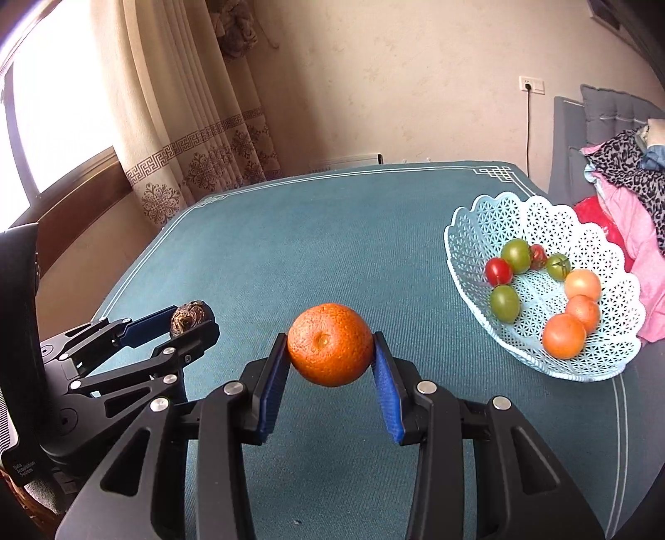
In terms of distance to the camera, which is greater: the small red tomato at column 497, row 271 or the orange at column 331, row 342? the small red tomato
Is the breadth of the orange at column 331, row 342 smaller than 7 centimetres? yes
